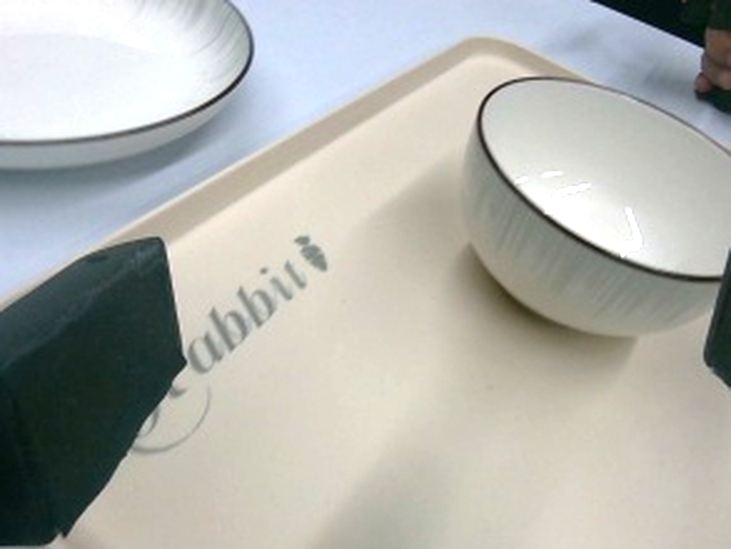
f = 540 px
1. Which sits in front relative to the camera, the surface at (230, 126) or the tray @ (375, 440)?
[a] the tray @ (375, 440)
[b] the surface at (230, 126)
[a] the tray @ (375, 440)
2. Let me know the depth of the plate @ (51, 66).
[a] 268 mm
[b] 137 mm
[a] 268 mm
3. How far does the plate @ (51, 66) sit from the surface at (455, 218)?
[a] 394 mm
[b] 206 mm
[b] 206 mm
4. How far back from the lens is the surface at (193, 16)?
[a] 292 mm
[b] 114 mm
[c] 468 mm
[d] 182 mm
[a] 292 mm
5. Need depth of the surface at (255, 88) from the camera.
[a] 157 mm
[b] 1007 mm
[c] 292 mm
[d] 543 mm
[c] 292 mm
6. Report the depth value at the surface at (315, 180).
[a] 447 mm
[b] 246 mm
[b] 246 mm
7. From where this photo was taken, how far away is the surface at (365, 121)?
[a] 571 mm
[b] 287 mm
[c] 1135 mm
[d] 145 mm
[b] 287 mm
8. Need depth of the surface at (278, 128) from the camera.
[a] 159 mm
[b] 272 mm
[b] 272 mm
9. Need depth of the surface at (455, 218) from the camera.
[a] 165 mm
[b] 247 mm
[b] 247 mm
